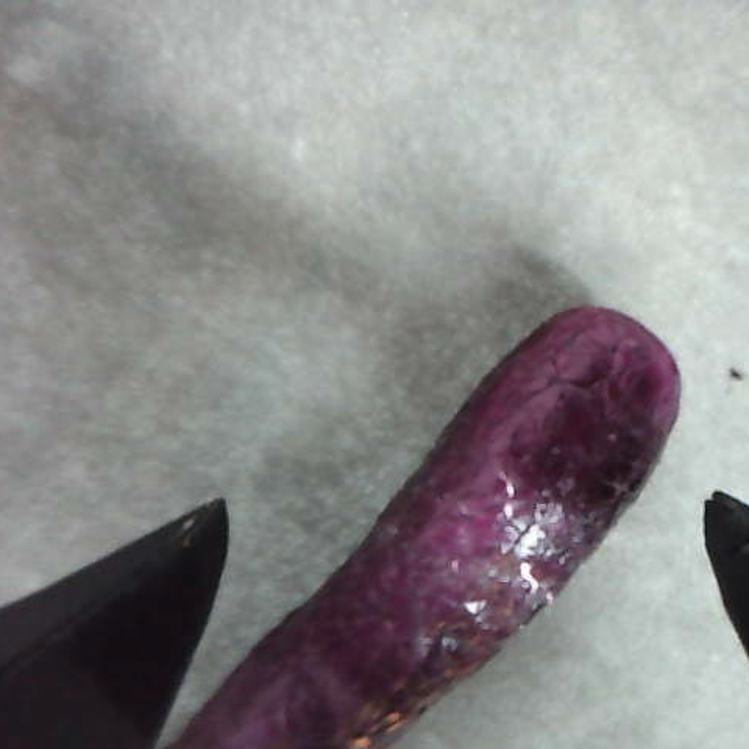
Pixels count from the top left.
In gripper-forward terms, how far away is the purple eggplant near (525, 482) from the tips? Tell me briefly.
Approximately 5 millimetres.
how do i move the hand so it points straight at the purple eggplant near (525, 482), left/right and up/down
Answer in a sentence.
Correction is 11 millimetres right and 5 millimetres up.
